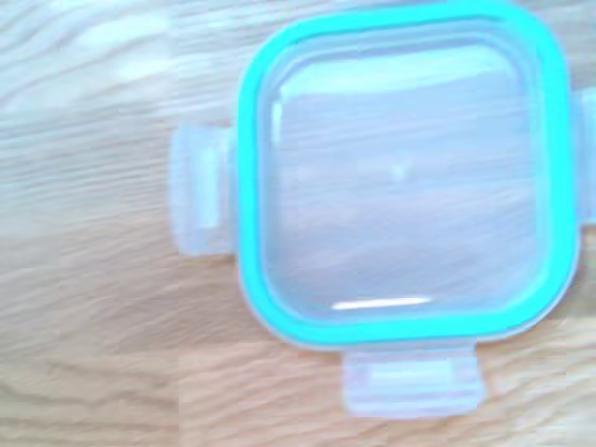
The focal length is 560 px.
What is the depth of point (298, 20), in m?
0.228
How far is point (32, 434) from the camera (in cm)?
22.8
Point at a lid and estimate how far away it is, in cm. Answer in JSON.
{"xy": [406, 188], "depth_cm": 22.0}
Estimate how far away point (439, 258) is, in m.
0.218
